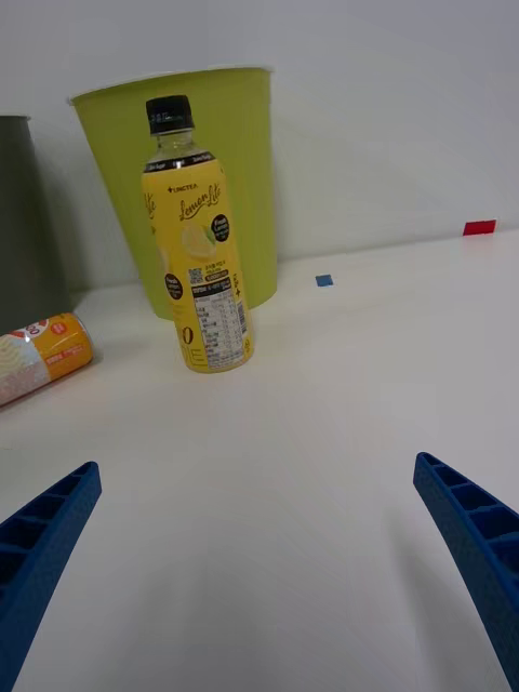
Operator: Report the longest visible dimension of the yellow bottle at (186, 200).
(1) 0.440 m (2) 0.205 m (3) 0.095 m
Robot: (2) 0.205 m
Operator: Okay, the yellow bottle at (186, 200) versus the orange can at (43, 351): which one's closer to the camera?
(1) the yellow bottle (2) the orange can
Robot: (1) the yellow bottle
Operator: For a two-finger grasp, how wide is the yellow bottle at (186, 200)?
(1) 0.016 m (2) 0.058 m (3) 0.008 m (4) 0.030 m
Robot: (2) 0.058 m
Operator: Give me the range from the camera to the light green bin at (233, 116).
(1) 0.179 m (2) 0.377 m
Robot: (2) 0.377 m
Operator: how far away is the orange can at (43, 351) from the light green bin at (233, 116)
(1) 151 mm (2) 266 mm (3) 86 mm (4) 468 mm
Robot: (2) 266 mm
